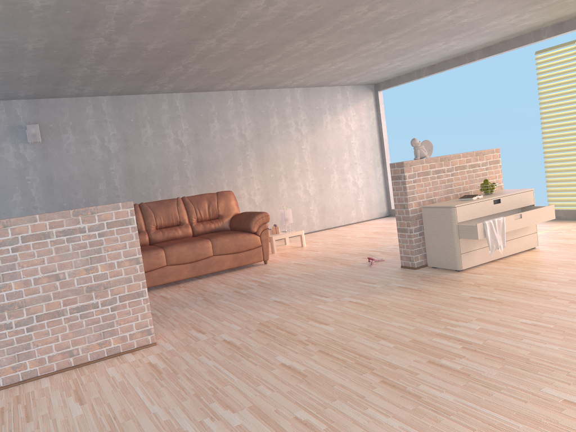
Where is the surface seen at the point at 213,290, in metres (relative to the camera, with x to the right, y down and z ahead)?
(-0.77, 0.77, 5.16)

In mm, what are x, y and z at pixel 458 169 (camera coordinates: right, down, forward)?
(1761, -479, 5147)

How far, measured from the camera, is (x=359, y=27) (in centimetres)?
510

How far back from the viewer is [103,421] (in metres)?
2.51

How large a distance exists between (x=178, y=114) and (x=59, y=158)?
69.5 inches

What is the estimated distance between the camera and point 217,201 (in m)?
6.66

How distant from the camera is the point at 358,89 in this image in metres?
9.05

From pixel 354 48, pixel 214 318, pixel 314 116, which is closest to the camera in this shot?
pixel 214 318

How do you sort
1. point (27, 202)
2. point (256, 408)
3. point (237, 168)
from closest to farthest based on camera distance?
point (256, 408) → point (27, 202) → point (237, 168)

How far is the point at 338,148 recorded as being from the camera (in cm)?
884

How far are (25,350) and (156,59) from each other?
3299 mm

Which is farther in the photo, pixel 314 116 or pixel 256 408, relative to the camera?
pixel 314 116

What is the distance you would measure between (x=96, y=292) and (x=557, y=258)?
3.95 m

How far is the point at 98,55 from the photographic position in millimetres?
4861

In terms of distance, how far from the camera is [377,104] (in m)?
9.22

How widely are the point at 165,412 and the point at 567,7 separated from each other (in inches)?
225

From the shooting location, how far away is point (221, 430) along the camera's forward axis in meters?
2.27

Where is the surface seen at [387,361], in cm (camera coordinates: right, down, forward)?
(55, 81, 277)

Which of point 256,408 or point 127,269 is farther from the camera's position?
point 127,269

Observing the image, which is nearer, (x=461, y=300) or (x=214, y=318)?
(x=461, y=300)

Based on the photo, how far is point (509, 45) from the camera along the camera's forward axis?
6.76m

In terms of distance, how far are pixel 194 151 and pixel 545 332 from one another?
573cm

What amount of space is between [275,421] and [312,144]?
6673 millimetres
